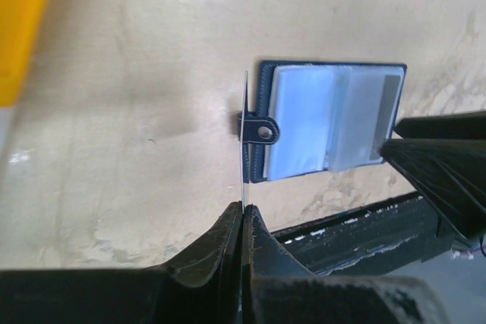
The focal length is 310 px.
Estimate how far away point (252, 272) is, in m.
0.07
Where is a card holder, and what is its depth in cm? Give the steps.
Pixel: (327, 102)
Endpoints: (323, 170), (326, 63)
Size in the image = sqrt((326 - 323)^2 + (170 - 63)^2) = 107 px
Actual size ≈ 9.9 cm
Distance from the camera = focal length * actual size / size in the image = 310 * 9.9 / 107 = 28.7 cm
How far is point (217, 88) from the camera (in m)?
0.23
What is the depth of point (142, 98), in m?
0.21
